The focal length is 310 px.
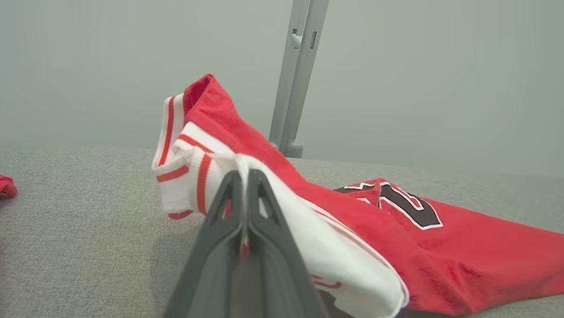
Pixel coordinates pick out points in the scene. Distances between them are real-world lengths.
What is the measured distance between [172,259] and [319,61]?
568 millimetres

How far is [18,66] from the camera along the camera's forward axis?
1.781 ft

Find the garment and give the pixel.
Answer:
[429,248]

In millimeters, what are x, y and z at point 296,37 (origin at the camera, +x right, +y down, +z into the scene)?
(31, -254, 649)

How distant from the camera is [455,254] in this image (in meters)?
0.266

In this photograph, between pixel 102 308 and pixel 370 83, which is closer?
pixel 102 308

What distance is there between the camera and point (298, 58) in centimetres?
67.5

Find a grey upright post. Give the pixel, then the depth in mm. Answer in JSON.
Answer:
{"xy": [297, 47], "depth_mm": 660}

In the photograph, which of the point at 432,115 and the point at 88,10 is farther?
the point at 432,115

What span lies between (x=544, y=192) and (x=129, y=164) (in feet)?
1.972

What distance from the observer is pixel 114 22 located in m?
0.550

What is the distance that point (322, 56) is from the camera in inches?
26.87

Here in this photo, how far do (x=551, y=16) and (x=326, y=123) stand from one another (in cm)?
53.9

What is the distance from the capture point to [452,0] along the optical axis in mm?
677

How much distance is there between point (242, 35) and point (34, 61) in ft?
1.418

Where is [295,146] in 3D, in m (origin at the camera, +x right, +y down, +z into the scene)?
(0.035, -0.033, 0.784)

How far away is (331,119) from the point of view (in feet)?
2.508

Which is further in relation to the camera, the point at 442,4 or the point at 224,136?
the point at 442,4

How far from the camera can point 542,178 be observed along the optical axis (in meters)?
0.567
